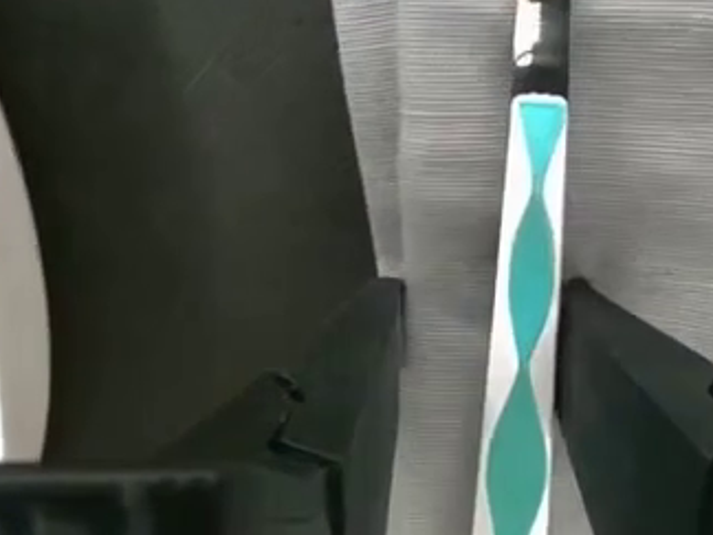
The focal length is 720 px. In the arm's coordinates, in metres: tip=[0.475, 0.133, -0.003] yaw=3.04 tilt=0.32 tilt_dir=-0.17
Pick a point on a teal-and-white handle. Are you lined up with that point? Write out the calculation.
Teal-and-white handle: pixel (529, 355)
Where the gripper would land: (487, 317)
Error right in the picture ≈ 0.008 m
Error up in the picture ≈ 0.001 m
Picture right, in the arm's axes = (cos(yaw), sin(yaw)) = (cos(3.04), sin(3.04)) = (-0.995, 0.101)
Picture up, in the arm's axes = (-sin(yaw), cos(yaw)) = (-0.101, -0.995)
Move = error right × picture right + error up × picture up = 0.008 × (-0.995, 0.101) + 0.001 × (-0.101, -0.995) = (-0.008, 0.000) m
Target = tip + move = (0.475, 0.133) + (-0.008, 0.000) = (0.467, 0.133) m
Length of the move = √((-0.008)² + 0.000²) = 0.008 m
Lined up (within 0.02 m)? 0.008 < 0.02, so yes
